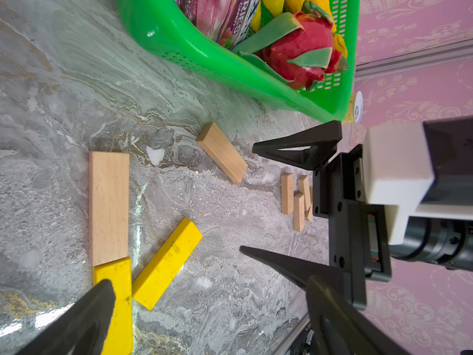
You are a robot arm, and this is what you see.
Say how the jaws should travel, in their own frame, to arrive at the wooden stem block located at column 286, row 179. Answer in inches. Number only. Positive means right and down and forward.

[5.8, 3.6, 10.8]

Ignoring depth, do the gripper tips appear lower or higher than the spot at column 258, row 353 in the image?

higher

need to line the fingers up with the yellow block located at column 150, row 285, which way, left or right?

left

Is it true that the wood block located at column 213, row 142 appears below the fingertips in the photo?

no

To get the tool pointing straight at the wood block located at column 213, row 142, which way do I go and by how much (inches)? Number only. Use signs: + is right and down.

[0.2, -0.4]

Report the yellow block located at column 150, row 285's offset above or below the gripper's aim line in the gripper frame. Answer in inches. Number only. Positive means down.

3.9

